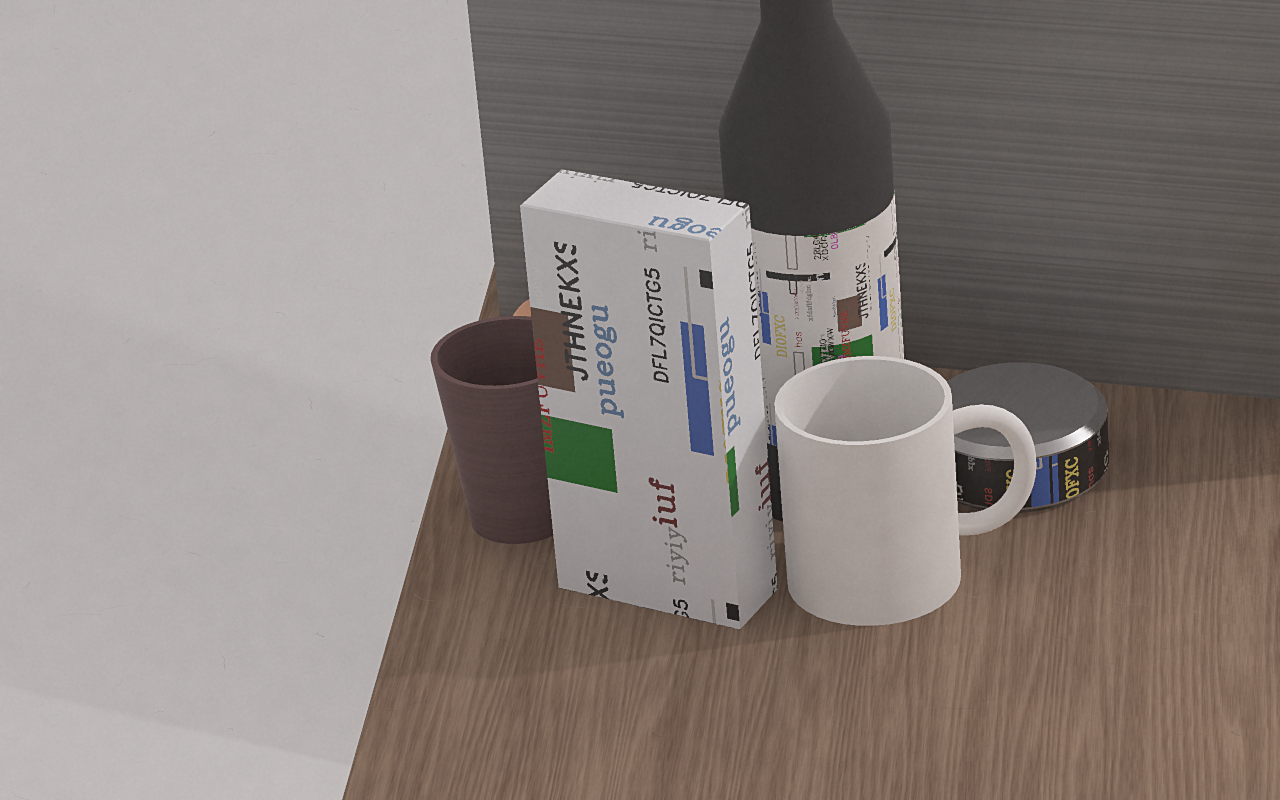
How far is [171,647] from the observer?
351.8 cm

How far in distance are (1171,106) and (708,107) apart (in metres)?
0.224

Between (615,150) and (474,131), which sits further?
(474,131)

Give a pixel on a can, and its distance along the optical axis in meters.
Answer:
[1051,423], 2.172 meters

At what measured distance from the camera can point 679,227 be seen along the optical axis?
2021mm

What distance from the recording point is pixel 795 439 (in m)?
2.071

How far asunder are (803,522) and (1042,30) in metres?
0.266

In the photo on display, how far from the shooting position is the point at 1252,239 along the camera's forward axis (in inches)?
86.85

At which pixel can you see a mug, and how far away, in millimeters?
[881, 487], 2067 millimeters

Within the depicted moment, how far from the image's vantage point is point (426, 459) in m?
3.727

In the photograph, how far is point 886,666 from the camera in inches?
81.59

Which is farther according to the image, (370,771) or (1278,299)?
(1278,299)

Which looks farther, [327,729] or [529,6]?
[327,729]

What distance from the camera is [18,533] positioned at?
3677mm

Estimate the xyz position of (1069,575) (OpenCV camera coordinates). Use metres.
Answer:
(0.191, 0.078, 2.125)

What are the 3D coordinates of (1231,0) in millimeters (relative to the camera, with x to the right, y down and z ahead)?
(265, -179, 2148)

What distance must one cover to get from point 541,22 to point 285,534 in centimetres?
142.3

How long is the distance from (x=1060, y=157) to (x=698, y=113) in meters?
0.176

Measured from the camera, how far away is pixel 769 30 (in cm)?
208.3
